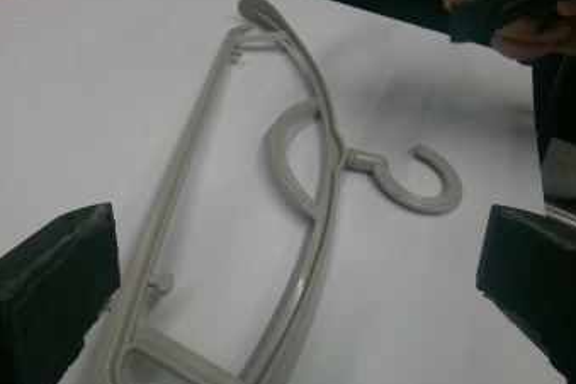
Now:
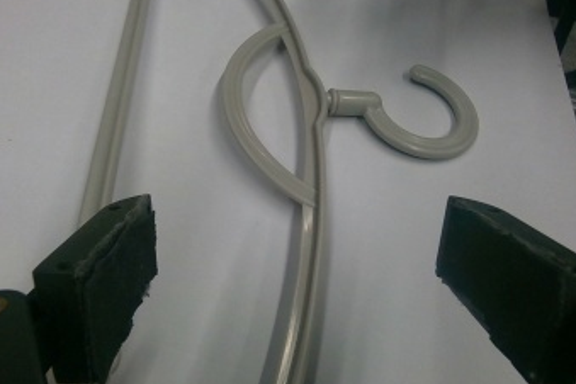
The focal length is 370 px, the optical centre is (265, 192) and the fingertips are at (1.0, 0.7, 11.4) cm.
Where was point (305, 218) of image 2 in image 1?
[316, 230]
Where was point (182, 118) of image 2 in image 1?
[237, 149]
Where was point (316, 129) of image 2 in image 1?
[335, 173]
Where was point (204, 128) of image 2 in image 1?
[252, 160]
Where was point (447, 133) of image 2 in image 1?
[438, 195]
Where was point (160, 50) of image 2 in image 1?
[228, 102]
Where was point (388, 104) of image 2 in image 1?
[393, 168]
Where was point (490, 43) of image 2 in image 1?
[481, 138]
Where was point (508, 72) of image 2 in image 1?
[493, 160]
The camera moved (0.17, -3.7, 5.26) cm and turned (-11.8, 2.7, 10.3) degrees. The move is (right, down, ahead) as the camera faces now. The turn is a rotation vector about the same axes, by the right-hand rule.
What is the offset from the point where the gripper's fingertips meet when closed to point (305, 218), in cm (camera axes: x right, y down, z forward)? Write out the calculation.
Same point in image 1: (316, 230)
Lens distortion: small
With the camera's turn undone = (316, 230) rotated by (11.8, -2.7, -10.3) degrees = (298, 146)
Shift in y = 146 - 218 = -72 px
Pixels from centre = 146 - 192 = -46 px
Depth = (focal length * move down - pixels from centre * move ahead) / shift = (370 * (-3.7) - (-46) * 5.26) / (-72) = (-1369 - (-241.96)) / (-72) = -1127.04 / (-72) = 15.7 cm
Right of the camera = (x - centre x) * depth / focal length = (305 - 265) * 15.7 / 370 = 1.7 cm
Down from the camera = (y - centre y) * depth / focal length = (218 - 192) * 15.7 / 370 = 1.1 cm
From the fingertips = (right, down, depth) - fingertips = (1.7, 1.1, 15.7) - (1.0, 0.7, 11.4) = (0.7, 0.4, 4.3) cm
Is that point where the fingertips would close? no
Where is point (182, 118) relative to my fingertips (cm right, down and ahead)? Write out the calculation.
Same point in image 1: (237, 149)
Lens distortion: small
With the camera's turn undone = (237, 149) rotated by (11.8, -2.7, -10.3) degrees = (203, 76)
Shift in y = 76 - 118 = -42 px
Pixels from centre = 76 - 192 = -116 px
Depth = (focal length * move down - pixels from centre * move ahead) / shift = (370 * (-3.7) - (-116) * 5.26) / (-42) = (-1369 - (-610.16)) / (-42) = -758.84 / (-42) = 18.1 cm
Right of the camera = (x - centre x) * depth / focal length = (182 - 265) * 18.1 / 370 = -4.1 cm
Down from the camera = (y - centre y) * depth / focal length = (118 - 192) * 18.1 / 370 = -3.6 cm
From the fingertips = (right, down, depth) - fingertips = (-4.1, -3.6, 18.1) - (1.0, 0.7, 11.4) = (-5.1, -4.3, 6.7) cm
Is that point where the fingertips would close? no
